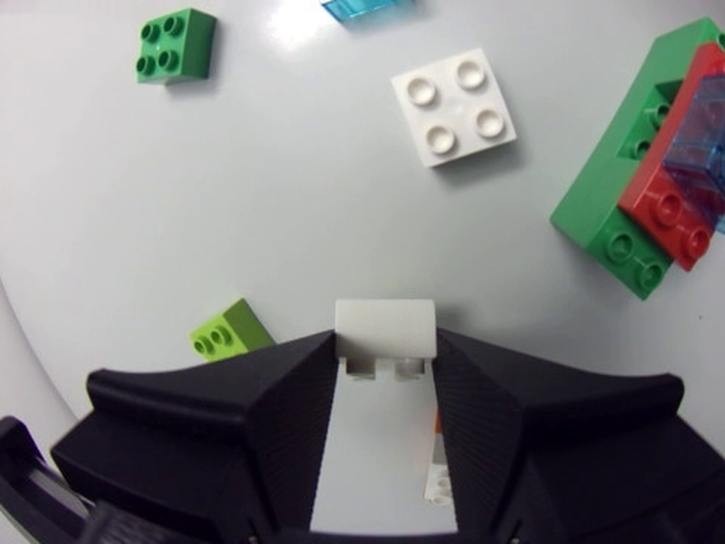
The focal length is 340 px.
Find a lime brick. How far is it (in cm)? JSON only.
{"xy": [234, 324], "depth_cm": 14.4}
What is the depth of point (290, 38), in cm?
11.6
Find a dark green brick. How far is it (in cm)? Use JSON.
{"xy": [175, 44], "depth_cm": 10.7}
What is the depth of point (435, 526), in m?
0.20
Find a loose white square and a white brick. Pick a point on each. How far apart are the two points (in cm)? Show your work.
Loose white square: at (458, 109), depth ≈ 9.7 cm
White brick: at (385, 324), depth ≈ 10.3 cm
Gap in the image plane ≈ 6.9 cm
Depth gap = 10.3 - 9.7 = 0.6 cm
Distance = sqrt(gap in the image plane^2 + depth gap^2) = sqrt(6.9^2 + 0.6^2) = 6.9 cm
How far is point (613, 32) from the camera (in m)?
0.09
